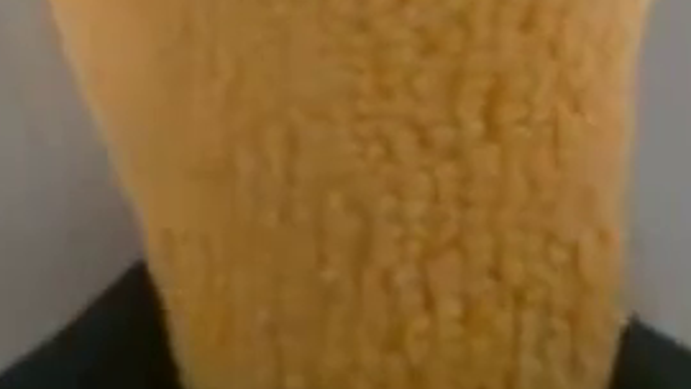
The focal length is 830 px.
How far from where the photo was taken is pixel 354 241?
6.9 cm

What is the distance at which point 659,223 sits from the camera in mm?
108

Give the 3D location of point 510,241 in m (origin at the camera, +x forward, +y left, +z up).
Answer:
(0.070, -0.013, -0.004)

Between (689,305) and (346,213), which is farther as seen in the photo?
(689,305)

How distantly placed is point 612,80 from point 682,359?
0.023 m

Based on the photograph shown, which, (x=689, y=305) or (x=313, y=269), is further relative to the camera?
(x=689, y=305)

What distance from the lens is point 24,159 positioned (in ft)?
0.291

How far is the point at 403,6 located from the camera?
2.61 inches

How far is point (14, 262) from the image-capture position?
9.0cm

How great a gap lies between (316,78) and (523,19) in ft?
0.057

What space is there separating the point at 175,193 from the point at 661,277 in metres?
0.066

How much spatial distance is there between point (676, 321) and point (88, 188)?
0.239 feet

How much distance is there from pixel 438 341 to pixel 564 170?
1.7cm

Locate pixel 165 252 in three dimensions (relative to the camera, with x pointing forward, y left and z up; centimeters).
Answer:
(7.1, 1.6, -0.5)

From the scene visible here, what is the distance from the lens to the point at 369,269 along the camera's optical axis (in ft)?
0.227

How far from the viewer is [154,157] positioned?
0.228ft

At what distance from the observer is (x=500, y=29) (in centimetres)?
6.8

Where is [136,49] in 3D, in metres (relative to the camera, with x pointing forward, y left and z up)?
(0.068, 0.018, 0.012)

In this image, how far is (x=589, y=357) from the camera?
0.070 meters
